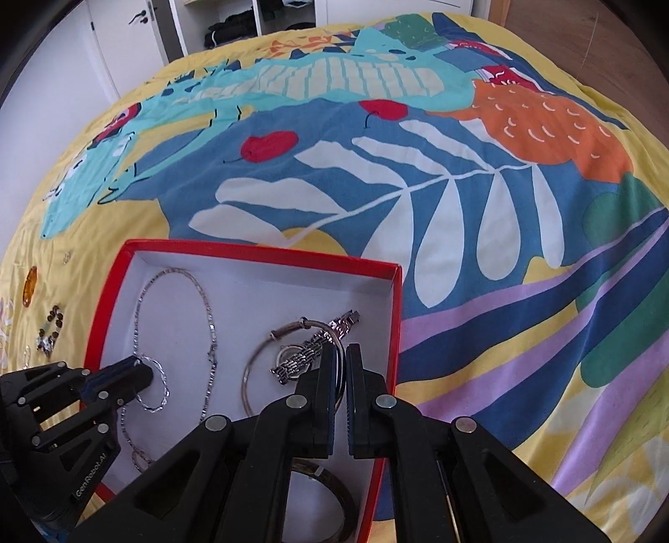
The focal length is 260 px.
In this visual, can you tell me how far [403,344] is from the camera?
14.7 cm

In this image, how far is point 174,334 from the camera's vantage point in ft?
0.509

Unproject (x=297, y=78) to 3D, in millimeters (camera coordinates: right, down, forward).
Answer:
(-68, -328, 309)

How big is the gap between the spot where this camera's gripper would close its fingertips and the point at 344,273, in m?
0.045

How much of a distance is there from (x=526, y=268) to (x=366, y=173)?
0.147 m

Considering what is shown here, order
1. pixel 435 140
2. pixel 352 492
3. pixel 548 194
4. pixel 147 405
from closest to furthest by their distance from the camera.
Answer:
pixel 352 492, pixel 147 405, pixel 548 194, pixel 435 140

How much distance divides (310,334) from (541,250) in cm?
18.5

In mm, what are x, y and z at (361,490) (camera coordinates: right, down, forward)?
(12, 113, 108)

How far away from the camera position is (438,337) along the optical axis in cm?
14.7

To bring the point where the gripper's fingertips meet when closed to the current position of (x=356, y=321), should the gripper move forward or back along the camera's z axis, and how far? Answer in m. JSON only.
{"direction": "forward", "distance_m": 0.024}

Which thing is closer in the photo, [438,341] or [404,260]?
[438,341]

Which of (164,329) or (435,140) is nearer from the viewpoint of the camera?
(164,329)

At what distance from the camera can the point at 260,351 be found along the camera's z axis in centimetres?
15.1

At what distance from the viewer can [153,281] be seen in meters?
0.172

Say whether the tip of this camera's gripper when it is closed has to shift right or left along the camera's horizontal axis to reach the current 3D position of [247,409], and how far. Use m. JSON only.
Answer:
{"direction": "left", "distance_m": 0.057}

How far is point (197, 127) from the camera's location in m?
0.265

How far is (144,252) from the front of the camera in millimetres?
156

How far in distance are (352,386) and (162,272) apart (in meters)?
0.179

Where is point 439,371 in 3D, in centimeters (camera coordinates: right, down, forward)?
(5.8, 5.1, 13.7)

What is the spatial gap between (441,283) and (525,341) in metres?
0.070

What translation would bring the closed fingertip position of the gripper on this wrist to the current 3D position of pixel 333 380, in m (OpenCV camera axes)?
(-0.004, 0.000, -0.037)

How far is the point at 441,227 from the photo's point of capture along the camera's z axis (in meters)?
0.179

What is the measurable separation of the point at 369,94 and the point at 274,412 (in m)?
0.363

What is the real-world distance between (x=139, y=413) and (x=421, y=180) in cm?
29.2

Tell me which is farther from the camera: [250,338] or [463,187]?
[463,187]

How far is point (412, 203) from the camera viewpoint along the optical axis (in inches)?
7.40

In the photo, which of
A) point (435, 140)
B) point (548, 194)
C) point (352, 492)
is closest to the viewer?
point (352, 492)
